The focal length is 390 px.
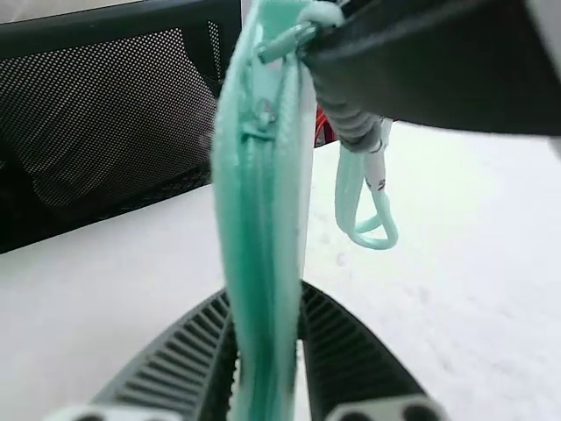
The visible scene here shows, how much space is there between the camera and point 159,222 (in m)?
0.404

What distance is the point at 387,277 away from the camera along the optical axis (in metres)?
0.336

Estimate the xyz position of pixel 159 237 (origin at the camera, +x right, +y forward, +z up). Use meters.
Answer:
(-0.120, 0.385, -0.022)

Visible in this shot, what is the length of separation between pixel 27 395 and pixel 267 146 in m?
0.289

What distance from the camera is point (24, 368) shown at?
29.1 centimetres

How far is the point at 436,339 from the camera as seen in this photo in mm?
277

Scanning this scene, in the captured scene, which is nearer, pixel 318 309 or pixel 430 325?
pixel 318 309

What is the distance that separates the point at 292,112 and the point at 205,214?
1.049 ft

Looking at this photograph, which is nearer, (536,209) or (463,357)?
(463,357)

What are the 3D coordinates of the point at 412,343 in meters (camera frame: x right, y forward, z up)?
(0.092, 0.280, -0.091)

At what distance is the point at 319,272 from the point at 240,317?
0.811 feet

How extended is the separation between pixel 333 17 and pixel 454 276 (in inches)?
10.63

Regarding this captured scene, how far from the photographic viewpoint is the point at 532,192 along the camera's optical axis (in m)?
0.389

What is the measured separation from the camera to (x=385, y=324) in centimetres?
29.4

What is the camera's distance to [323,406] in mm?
86

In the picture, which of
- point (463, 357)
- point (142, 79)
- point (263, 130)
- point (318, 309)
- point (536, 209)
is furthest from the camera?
point (142, 79)

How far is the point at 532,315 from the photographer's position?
28.0cm

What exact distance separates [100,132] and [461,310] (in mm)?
497

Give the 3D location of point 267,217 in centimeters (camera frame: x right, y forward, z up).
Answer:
(-0.3, 9.2, -0.1)

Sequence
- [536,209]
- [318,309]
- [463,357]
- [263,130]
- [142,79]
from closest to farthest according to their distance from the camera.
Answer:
[263,130], [318,309], [463,357], [536,209], [142,79]

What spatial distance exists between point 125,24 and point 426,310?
0.421 metres

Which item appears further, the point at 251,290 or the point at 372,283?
the point at 372,283

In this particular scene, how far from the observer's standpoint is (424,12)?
0.071m
